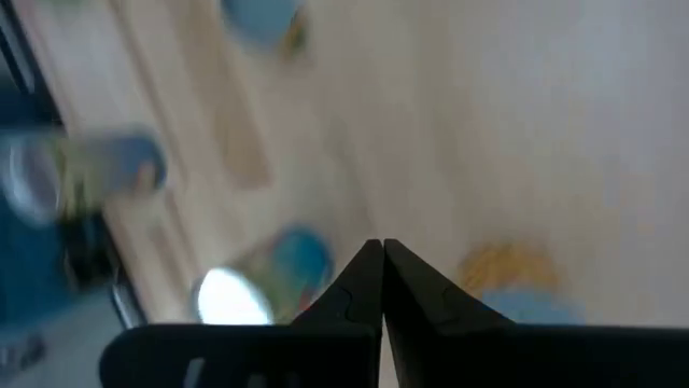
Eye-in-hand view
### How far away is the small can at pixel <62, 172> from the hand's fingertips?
27.3 centimeters

